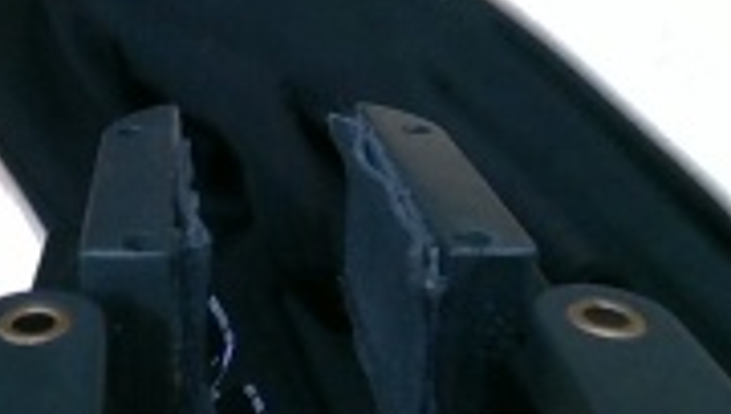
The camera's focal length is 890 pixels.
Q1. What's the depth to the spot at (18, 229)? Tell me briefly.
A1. Relative to the camera, the spot at (18, 229) sits at a depth of 206 millimeters.

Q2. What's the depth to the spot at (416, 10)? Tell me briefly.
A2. Relative to the camera, the spot at (416, 10) sits at a depth of 208 millimeters.

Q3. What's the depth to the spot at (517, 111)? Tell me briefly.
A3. Relative to the camera, the spot at (517, 111) sits at a depth of 194 millimeters.

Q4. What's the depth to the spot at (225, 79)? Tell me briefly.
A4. Relative to the camera, the spot at (225, 79) sits at a depth of 196 millimeters.

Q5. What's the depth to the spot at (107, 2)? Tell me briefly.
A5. Relative to the camera, the spot at (107, 2) sits at a depth of 207 millimeters.

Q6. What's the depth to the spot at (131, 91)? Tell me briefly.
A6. Relative to the camera, the spot at (131, 91) sits at a depth of 204 millimeters.

